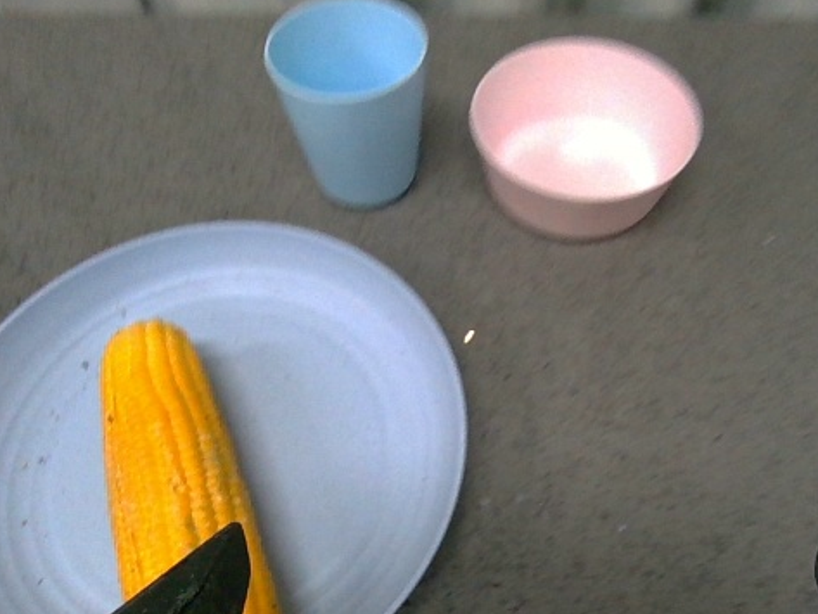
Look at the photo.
how much further does the gripper need to advance to be level with the corn
In centimeters, please. Digits only.
12.5

How big is the sideways gap from the hand to the corn, and which way in centimeters? Digits only. Count left as positive.
+11.5

